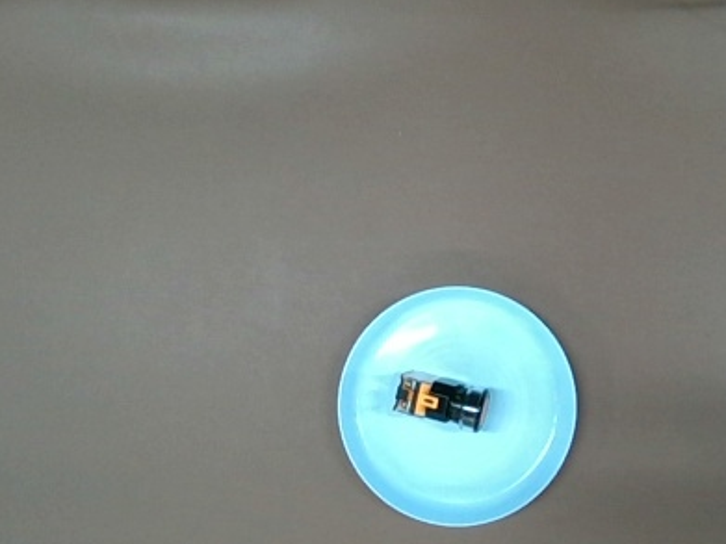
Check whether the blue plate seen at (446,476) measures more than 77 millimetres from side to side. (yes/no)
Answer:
Yes
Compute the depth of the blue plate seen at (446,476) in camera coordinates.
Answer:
About 22.5 inches.
